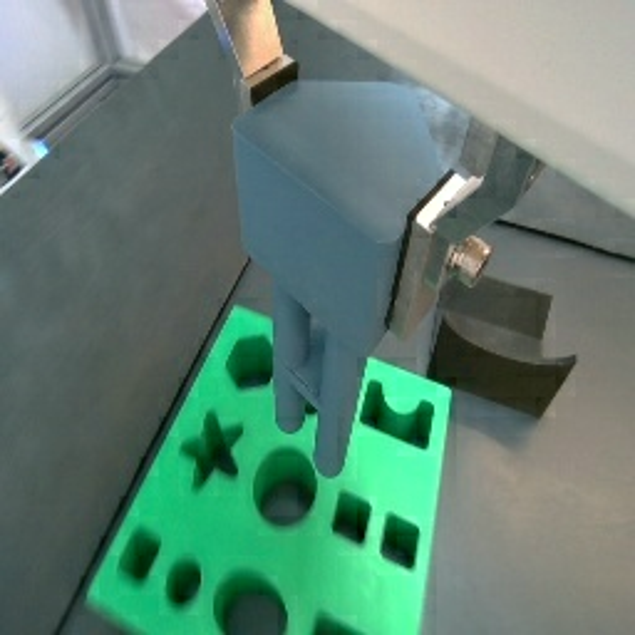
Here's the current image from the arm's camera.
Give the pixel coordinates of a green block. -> column 169, row 507
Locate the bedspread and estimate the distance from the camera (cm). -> no bedspread in this image
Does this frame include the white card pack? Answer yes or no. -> no
